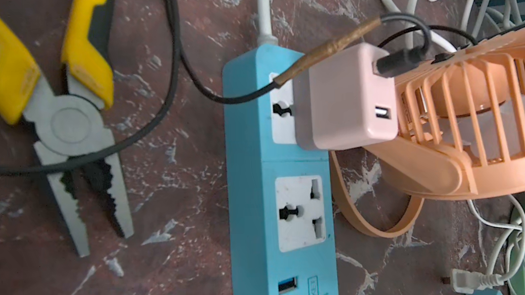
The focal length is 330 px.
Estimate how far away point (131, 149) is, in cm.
14.7
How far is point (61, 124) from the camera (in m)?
0.117
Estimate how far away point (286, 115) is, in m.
0.173
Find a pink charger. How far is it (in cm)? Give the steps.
Pixel: (346, 101)
Opposite edges: (295, 102), (395, 92)
Apparent size = sqrt((395 - 295)^2 + (102 - 92)^2) = 100 px
Actual size: about 4.9 cm
Distance = focal length * actual size / apparent size = 330 * 4.9 / 100 = 16.2 cm
